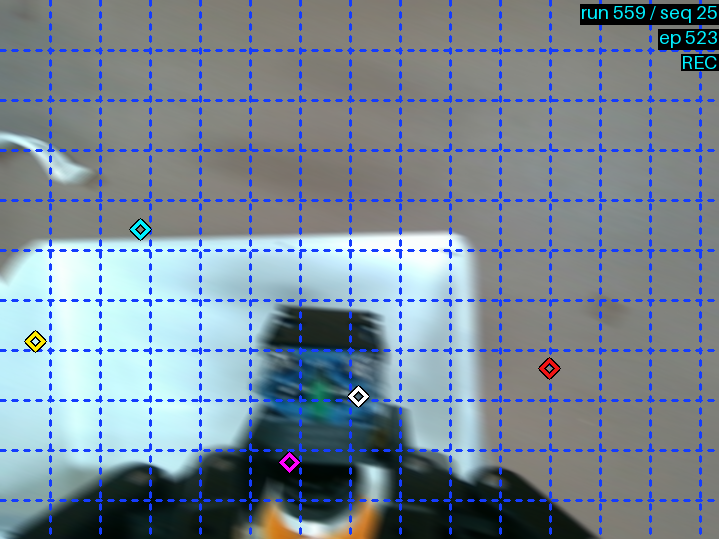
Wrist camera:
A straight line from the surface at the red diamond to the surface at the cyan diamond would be 0.466 metres long.
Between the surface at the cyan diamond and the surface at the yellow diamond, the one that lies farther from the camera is the surface at the cyan diamond.
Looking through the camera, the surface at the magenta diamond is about 0.136 metres away.
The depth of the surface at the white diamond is 0.125 metres.
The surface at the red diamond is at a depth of 0.434 metres.
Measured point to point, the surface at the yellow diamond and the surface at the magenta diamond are 0.222 metres apart.
